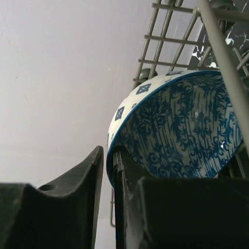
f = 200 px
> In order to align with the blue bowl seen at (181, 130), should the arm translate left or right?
Right.
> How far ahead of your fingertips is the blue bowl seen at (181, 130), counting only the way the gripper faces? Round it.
3 cm.
